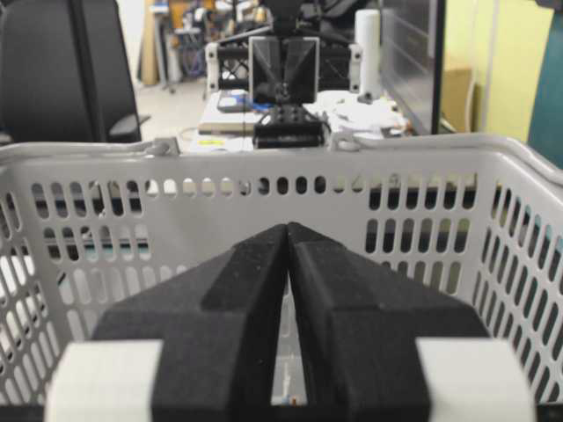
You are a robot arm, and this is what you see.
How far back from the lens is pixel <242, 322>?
8.2 centimetres

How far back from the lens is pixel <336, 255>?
11.6 centimetres

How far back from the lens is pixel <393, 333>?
8.0 centimetres

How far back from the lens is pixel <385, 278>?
10.1 centimetres

